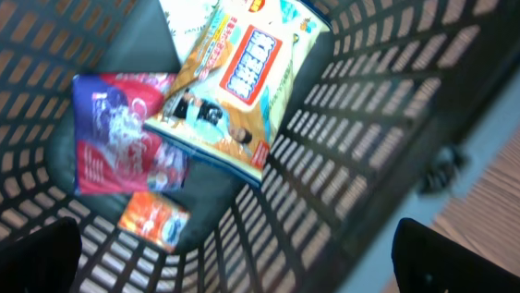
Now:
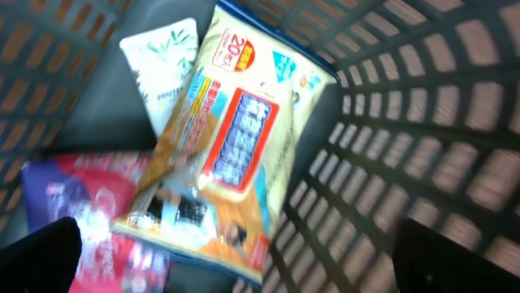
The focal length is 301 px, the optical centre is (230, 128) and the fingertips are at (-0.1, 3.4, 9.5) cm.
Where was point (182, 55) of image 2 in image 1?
[206, 1]
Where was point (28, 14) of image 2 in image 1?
out of view
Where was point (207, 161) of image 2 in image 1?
[224, 76]
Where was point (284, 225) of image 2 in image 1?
[281, 143]
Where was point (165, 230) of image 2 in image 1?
[187, 127]
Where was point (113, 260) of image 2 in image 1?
[142, 157]
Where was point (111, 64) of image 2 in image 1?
[146, 5]
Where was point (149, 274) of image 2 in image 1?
[170, 170]
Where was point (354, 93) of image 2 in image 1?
[343, 37]
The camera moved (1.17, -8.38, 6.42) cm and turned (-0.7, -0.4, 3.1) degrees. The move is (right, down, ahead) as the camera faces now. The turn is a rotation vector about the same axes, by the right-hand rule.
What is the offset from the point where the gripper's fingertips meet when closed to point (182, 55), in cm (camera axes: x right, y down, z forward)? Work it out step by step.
Match in image 1: (206, 1)
Lens distortion: small
With the camera's turn undone = (206, 1) rotated by (0.7, 0.4, -3.1) degrees = (201, -2)
Shift in y = -2 − 55 = -57 px
Pixels from centre = -2 − 128 = -130 px
Depth = (focal length × move down − pixels from centre × move ahead) / shift = (301 × (-8.38) − (-130) × 6.42) / (-57) = (-2522.38 − (-834.6)) / (-57) = -1687.78 / (-57) = 29.6 cm
Right of the camera = (x − centre x) × depth / focal length = (182 − 230) × 29.6 / 301 = -4.7 cm
Down from the camera = (y − centre y) × depth / focal length = (55 − 128) × 29.6 / 301 = -7.2 cm
From the fingertips = (right, down, depth) − fingertips = (-4.7, -7.2, 29.6) − (-0.1, 3.4, 9.5) = (-4.6, -10.6, 20.1) cm
Between the fingers? no
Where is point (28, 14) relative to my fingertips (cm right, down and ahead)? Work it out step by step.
Match in image 1: out of view, so can't triangulate
Estimated depth ≈ 16.7 cm
Right of the camera ≈ -11.4 cm
Down from the camera ≈ -6.4 cm
From the fingertips = (right, down, depth) − fingertips = (-11.4, -6.4, 16.7) − (-0.1, 3.4, 9.5) = (-11.3, -9.8, 7.2) cm
Between the fingers? no
